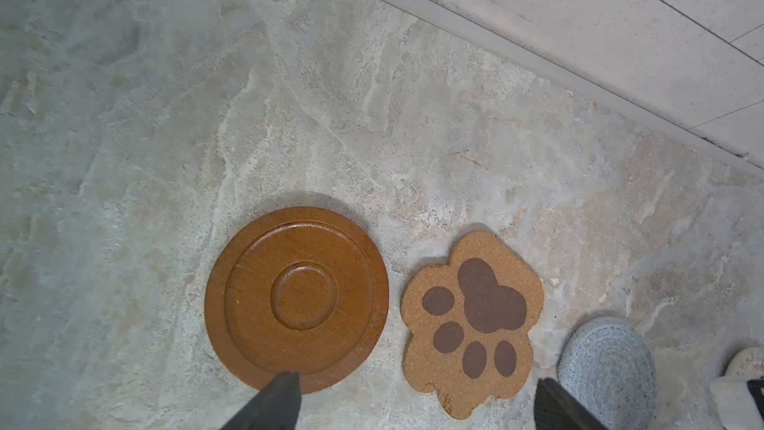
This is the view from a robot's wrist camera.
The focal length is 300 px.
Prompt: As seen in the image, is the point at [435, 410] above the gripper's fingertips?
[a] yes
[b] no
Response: b

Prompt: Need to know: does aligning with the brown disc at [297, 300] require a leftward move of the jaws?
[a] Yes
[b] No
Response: a

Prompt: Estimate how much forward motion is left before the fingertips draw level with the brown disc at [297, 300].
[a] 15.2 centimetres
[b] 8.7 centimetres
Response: b

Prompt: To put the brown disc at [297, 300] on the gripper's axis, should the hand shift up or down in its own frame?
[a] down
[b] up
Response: a

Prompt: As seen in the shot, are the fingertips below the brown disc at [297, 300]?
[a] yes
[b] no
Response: a

